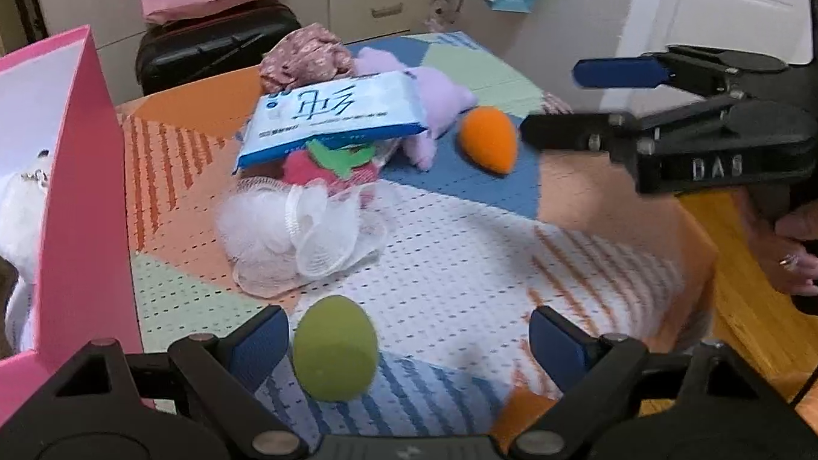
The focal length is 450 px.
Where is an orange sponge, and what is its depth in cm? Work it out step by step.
Position in the image: (489, 135)
Edges: (460, 124), (517, 152)
Apparent size = √((517 - 460)² + (152 - 124)²) = 64 px
True size ≈ 4.6 cm
Depth = focal length × true size / apparent size = 450 × 4.6 / 64 = 32.3 cm
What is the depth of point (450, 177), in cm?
32.0
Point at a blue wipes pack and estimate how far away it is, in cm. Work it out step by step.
Position in the image: (355, 111)
Edges: (242, 133), (420, 98)
Apparent size = √((420 - 242)² + (133 - 98)²) = 181 px
True size ≈ 12.2 cm
Depth = focal length × true size / apparent size = 450 × 12.2 / 181 = 30.3 cm
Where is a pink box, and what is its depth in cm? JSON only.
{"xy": [53, 105], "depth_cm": 27.9}
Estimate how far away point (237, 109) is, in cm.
37.2
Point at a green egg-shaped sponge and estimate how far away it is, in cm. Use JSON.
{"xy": [334, 340], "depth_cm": 19.2}
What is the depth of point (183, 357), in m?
0.09
